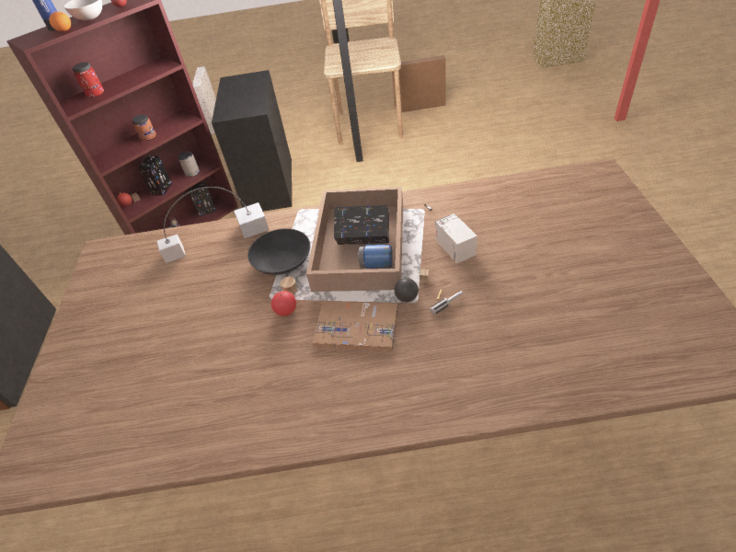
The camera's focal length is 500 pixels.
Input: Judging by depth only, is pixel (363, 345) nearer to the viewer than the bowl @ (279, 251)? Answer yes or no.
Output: yes
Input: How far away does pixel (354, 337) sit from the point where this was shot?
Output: about 4.3 ft
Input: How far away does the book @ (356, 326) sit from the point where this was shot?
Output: about 4.4 ft
